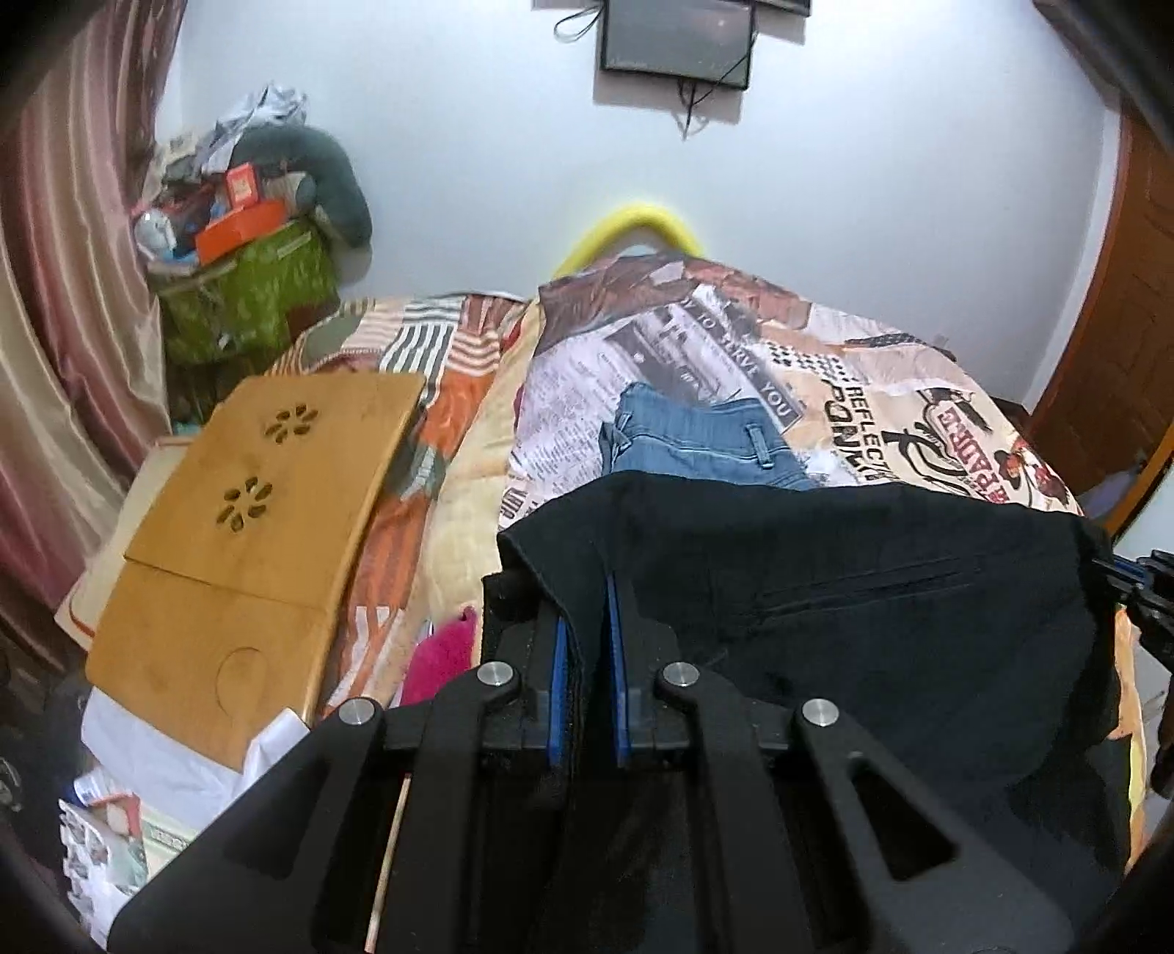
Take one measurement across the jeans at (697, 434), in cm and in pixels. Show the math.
Physical span ≈ 17.7 cm
Endpoints: (602, 427), (784, 442)
Span in pixels = √((784 - 602)² + (442 - 427)²) = 183 px
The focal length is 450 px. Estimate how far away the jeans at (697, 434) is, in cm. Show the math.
Depth = focal length × physical span / span in pixels = 450 × 17.7 / 183 = 43.5 cm
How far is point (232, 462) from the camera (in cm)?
42.4
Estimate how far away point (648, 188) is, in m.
1.115
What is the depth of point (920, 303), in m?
1.282
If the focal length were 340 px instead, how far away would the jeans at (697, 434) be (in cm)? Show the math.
Depth = focal length × physical span / span in pixels = 340 × 17.7 / 183 = 32.9 cm
